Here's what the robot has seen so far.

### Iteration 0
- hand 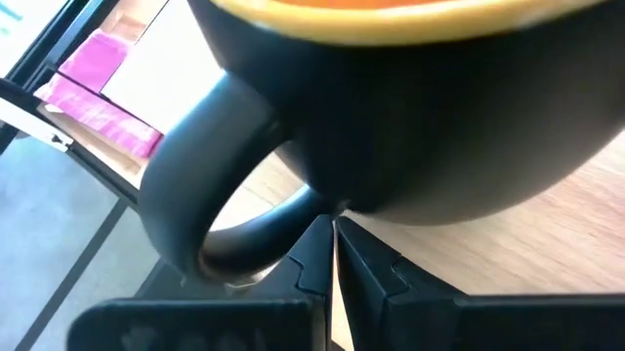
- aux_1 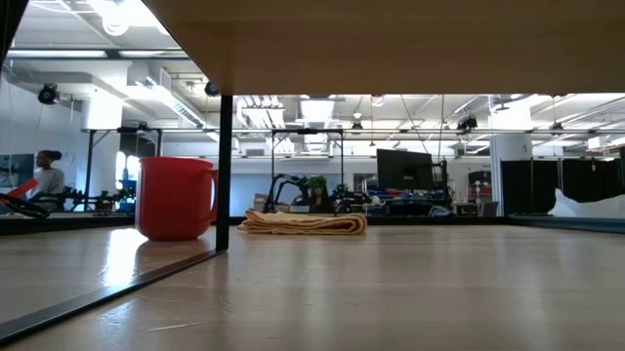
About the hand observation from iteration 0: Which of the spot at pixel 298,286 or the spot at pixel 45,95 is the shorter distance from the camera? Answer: the spot at pixel 298,286
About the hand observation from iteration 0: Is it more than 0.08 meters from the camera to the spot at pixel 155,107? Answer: yes

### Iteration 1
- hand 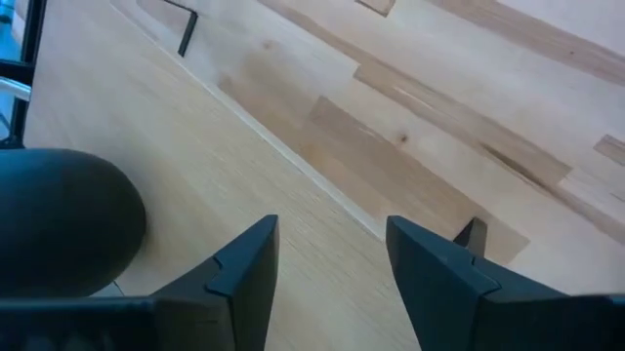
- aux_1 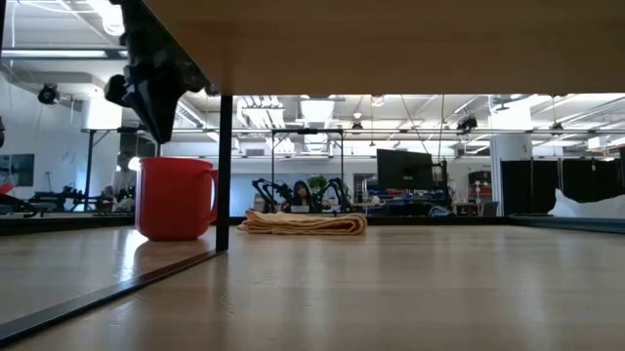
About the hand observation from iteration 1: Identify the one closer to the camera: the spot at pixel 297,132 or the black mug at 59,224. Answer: The black mug at 59,224, by the look of it.
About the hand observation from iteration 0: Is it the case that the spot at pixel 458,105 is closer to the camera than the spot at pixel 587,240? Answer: yes
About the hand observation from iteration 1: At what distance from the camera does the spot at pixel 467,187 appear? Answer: Looks like 0.256 meters.
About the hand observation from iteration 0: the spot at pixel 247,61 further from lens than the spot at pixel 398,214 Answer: no
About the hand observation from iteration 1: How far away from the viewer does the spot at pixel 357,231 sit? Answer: Estimated at 0.149 meters.
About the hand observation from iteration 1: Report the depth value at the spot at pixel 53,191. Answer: Close to 0.177 meters.
